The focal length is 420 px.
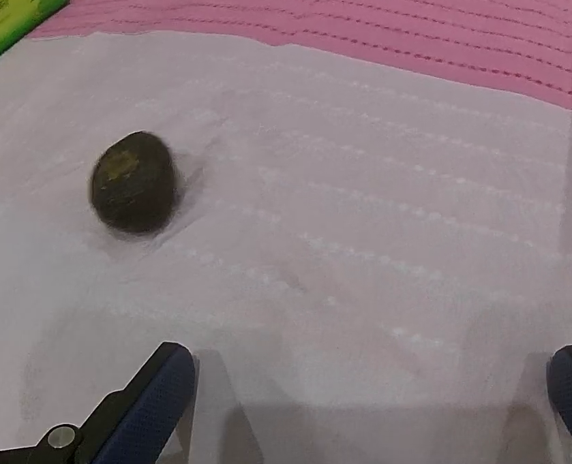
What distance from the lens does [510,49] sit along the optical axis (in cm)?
17.6

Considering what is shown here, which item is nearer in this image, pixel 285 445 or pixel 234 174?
pixel 285 445

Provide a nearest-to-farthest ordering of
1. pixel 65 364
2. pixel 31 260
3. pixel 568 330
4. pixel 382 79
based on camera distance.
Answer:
pixel 568 330
pixel 65 364
pixel 31 260
pixel 382 79

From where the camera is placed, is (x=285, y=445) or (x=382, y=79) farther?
(x=382, y=79)

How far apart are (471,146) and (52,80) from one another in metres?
0.247

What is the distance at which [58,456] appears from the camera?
0.064 m

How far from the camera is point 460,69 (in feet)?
0.561

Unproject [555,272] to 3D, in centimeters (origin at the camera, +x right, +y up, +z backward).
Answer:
(8.4, -1.3, -11.2)

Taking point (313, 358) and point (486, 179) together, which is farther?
point (486, 179)

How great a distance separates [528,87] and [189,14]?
204 millimetres

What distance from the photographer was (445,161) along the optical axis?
0.469 feet

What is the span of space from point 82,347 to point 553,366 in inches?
5.71

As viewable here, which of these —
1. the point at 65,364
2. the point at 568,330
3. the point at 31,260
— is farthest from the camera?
the point at 31,260

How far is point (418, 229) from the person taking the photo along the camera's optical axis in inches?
5.10

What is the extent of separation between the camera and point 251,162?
0.516ft

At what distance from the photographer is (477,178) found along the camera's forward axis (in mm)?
137

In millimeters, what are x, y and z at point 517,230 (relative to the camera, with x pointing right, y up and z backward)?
(75, 0, -122)

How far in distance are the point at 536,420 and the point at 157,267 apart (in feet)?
0.413

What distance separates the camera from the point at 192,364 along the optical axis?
0.377 feet

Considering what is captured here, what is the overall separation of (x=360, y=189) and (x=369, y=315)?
0.046 metres

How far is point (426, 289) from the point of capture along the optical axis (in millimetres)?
118

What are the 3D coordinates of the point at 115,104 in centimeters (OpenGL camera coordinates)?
(-8.9, 6.3, -19.6)

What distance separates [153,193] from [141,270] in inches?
1.04
